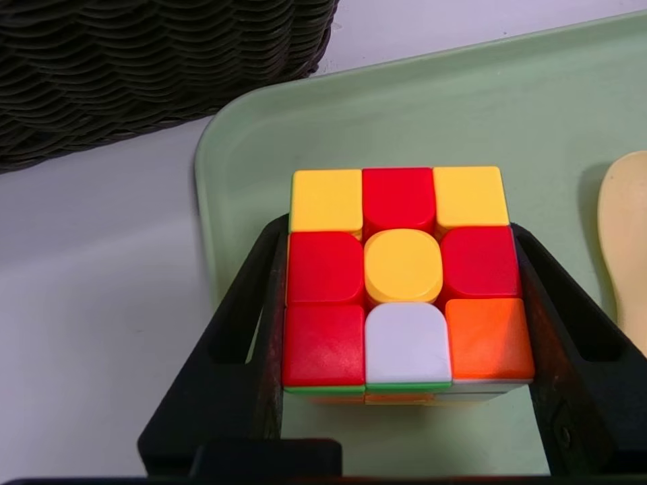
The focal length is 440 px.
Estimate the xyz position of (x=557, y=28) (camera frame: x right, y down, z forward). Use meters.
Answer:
(0.110, -0.101, 0.195)

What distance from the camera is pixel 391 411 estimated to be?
0.14 meters

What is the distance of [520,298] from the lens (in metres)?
0.10

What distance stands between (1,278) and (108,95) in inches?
3.23

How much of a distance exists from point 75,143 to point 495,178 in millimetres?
171

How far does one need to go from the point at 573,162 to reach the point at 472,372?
0.12m

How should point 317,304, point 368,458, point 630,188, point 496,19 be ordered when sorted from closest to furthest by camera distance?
point 317,304, point 368,458, point 630,188, point 496,19

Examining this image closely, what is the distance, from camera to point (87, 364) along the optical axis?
159 mm

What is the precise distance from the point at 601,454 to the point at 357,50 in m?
0.20

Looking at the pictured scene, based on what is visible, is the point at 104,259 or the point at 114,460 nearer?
the point at 114,460

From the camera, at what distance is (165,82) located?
168 millimetres

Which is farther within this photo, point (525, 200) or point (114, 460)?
point (525, 200)

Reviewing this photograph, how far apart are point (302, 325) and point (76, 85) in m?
0.12

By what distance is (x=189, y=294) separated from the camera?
0.548ft

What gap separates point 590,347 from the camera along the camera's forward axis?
87 mm

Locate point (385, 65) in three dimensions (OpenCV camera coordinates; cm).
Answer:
(2.7, -7.8, 19.0)

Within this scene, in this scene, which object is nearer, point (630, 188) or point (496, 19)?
point (630, 188)

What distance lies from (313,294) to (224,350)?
0.03 metres

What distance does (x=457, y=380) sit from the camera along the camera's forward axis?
0.10m

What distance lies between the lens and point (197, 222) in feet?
0.59

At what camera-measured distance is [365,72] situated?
0.19 meters

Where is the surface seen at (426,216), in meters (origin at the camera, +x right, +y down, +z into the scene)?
(0.028, -0.007, 0.118)

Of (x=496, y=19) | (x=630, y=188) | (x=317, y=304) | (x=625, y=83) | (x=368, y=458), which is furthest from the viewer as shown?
(x=496, y=19)
